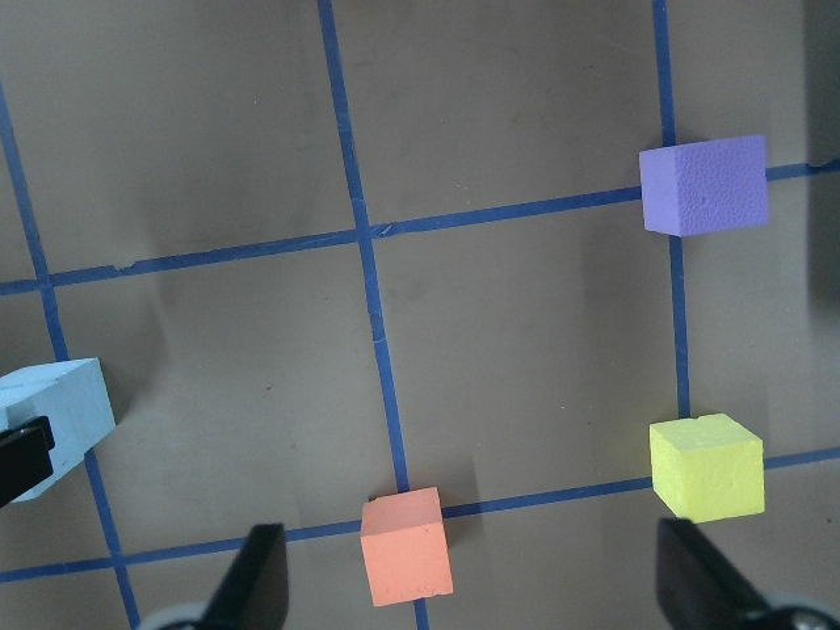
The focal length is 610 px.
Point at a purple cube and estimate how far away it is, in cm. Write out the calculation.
Location: (705, 184)
Edge pixels: (700, 142), (710, 232)
Span in the image = sqrt((710 - 700)^2 + (232 - 142)^2) = 91 px
True span ≈ 5.9 cm
Depth = focal length * true span / span in the image = 610 * 5.9 / 91 = 39.5 cm
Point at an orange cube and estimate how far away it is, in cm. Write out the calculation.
Location: (408, 544)
Edge pixels: (395, 494), (414, 600)
Span in the image = sqrt((414 - 395)^2 + (600 - 494)^2) = 108 px
True span ≈ 7.9 cm
Depth = focal length * true span / span in the image = 610 * 7.9 / 108 = 44.6 cm
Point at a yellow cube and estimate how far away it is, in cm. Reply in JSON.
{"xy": [708, 465], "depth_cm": 44.2}
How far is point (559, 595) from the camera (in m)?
0.527
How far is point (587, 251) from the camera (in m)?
0.469
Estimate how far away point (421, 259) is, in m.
0.467
